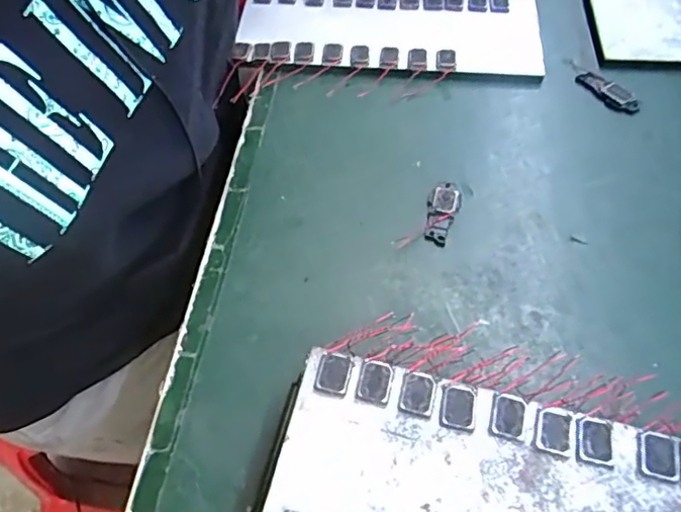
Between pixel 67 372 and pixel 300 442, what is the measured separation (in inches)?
9.73

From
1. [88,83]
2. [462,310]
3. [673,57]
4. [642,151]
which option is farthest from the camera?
[673,57]

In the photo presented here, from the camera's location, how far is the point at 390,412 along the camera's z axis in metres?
0.241

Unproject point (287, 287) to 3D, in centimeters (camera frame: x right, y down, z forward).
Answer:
(-2.9, 1.6, 31.6)

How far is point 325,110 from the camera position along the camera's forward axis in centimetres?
39.2

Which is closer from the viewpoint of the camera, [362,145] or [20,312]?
[20,312]

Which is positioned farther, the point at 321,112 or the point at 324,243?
the point at 321,112

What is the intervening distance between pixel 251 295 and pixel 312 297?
0.103ft

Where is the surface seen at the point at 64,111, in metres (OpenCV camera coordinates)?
(-0.107, -0.055, 0.228)

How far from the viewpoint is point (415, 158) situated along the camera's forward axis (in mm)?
370

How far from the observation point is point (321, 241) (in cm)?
33.0

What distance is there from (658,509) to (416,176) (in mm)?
200

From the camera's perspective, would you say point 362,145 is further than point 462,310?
Yes

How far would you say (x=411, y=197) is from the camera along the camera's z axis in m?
0.348

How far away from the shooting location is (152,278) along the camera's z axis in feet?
1.288

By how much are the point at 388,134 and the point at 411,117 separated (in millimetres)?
19

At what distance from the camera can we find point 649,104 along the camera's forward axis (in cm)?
37.6

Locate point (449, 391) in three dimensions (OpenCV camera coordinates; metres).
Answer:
(0.040, 0.051, 0.243)

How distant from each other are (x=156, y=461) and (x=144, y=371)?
17.3cm

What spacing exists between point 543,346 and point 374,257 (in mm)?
91

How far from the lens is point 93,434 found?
0.443 m

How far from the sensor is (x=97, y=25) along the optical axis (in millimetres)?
231

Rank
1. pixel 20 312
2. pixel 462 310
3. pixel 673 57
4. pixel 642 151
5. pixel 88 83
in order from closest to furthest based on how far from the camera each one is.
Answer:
pixel 88 83
pixel 20 312
pixel 462 310
pixel 642 151
pixel 673 57
